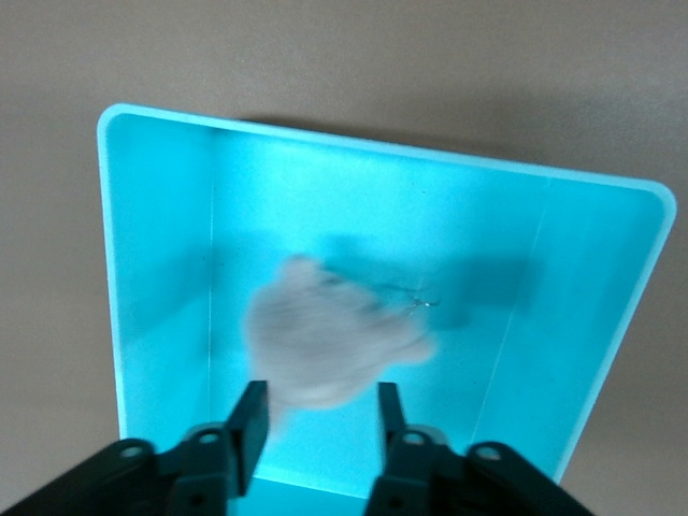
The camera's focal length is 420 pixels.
Tell me whether the jaws would still fall short of the plush at <323, 343> once pushed 50 mm along their axis.
yes
Homework: in the wrist camera image, how far above or below the gripper axis is the plush at <323, 343> in millimeters? Use a full sentence.
To line the gripper up with the plush at <323, 343> in its own frame, it must move 3 mm up.
